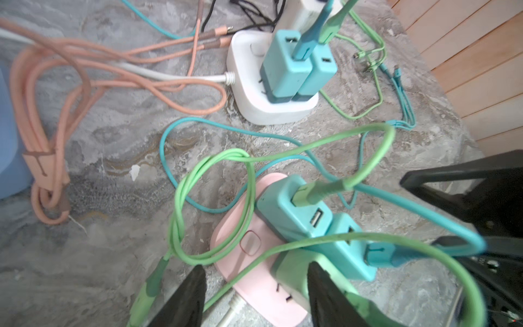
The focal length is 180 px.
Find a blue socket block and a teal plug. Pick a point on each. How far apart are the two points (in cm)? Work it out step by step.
Blue socket block: pixel (284, 73), depth: about 15.3 cm
Teal plug: pixel (307, 42), depth: about 13.4 cm
Offset across the image: about 1.9 cm
Depth offset = 15.3 - 13.4 = 1.9 cm
Distance = sqrt(offset across the image^2 + depth offset^2) = sqrt(1.9^2 + 1.9^2) = 2.7 cm
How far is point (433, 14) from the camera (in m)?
0.441
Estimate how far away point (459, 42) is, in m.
0.423
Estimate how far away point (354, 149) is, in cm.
26.3
